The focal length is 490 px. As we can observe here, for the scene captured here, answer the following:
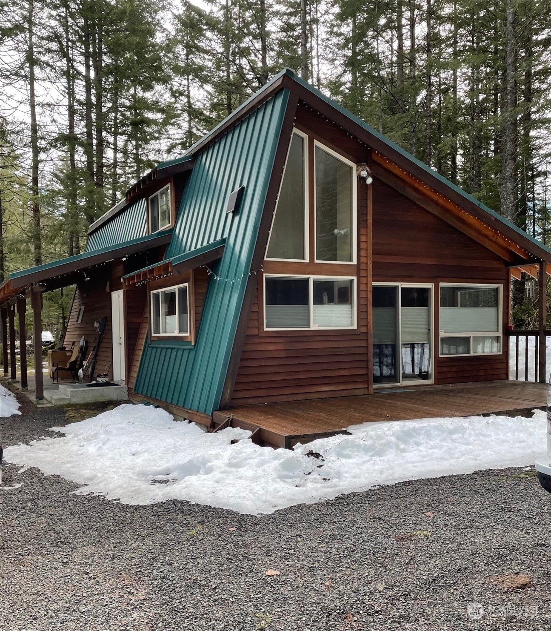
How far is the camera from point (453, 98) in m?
17.4

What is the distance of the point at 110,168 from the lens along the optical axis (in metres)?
19.5

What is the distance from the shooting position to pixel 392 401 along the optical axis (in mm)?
7371

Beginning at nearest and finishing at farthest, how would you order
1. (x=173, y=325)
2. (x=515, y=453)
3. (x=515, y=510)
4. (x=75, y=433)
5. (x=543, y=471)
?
(x=543, y=471), (x=515, y=510), (x=515, y=453), (x=75, y=433), (x=173, y=325)

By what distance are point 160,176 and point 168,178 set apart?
2.13 ft

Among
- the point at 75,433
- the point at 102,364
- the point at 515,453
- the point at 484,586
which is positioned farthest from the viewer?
the point at 102,364

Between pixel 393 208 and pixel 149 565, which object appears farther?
pixel 393 208

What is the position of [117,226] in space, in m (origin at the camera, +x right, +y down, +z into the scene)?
(-4.38, -2.47, 13.67)

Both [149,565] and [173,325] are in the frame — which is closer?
[149,565]

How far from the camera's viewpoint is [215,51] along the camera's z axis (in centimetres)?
1778

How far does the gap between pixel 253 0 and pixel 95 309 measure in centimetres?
1214

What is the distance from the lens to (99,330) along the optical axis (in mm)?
11812

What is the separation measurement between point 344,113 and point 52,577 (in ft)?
22.8

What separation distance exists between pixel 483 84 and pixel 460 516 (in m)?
15.5

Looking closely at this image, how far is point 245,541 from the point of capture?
3.35m

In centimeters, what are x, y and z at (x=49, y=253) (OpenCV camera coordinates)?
(-802, -221, 1747)

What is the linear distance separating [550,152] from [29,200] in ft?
57.8

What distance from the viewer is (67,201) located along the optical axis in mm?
16656

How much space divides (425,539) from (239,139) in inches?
255

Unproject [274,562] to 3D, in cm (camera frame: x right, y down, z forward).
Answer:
(-1, 151, 301)

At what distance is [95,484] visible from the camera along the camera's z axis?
4.71 metres

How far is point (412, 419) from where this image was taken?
19.4 feet

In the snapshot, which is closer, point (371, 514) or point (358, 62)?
point (371, 514)
